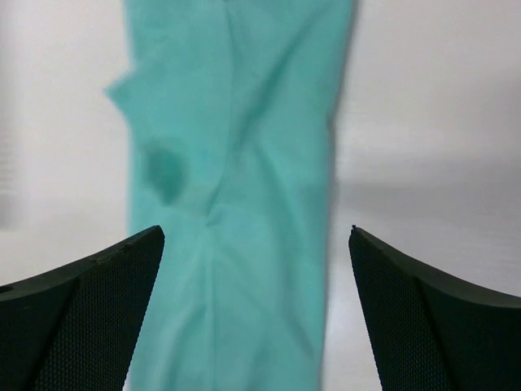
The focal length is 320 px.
(1) How far left or right should I steer the arm to line up with the cloth at x=236, y=204 in centimetres?
Solution: Left 2.5 centimetres
(2) Give the along-axis distance from the fingertip plane to the cloth at x=236, y=204. Give it in centimetres.
Solution: 10.7 centimetres
